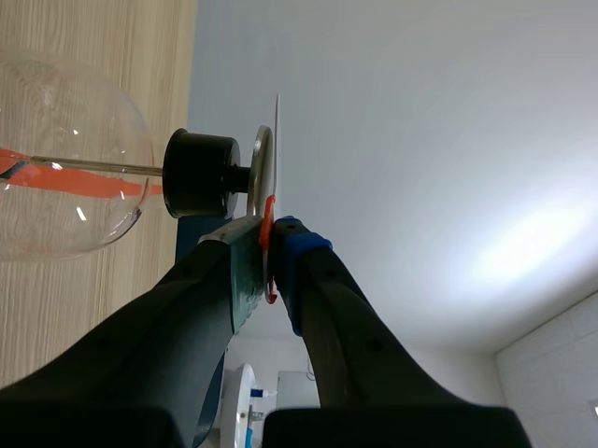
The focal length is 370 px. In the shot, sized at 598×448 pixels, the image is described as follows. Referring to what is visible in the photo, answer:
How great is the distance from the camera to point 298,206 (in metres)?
1.523

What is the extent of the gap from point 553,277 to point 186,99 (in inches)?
82.64

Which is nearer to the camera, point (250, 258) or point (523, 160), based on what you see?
point (250, 258)

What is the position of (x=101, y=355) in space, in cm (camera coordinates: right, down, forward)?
(-3.4, 2.2, 6.1)

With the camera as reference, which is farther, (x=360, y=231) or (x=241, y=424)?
(x=241, y=424)

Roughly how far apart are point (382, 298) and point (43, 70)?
2116 mm

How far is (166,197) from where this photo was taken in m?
0.153

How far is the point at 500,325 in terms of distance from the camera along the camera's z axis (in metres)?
2.408

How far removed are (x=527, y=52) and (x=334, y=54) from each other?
53.3 centimetres

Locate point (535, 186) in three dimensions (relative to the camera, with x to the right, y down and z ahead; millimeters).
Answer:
(891, -137, 1395)

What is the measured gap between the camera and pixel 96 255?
319 mm

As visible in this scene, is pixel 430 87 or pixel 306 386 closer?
pixel 430 87

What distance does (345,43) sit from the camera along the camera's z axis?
3.216 feet

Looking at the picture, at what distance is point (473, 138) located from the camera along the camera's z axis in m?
1.228

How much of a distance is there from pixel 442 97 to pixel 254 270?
1151 mm

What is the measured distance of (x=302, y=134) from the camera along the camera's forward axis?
1230 mm

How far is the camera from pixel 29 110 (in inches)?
8.77

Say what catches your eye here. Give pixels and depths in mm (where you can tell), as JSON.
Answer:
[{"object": "paddle", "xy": [276, 122]}, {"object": "metal cap", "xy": [263, 169]}, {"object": "black stopper", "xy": [202, 173], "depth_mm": 148}]
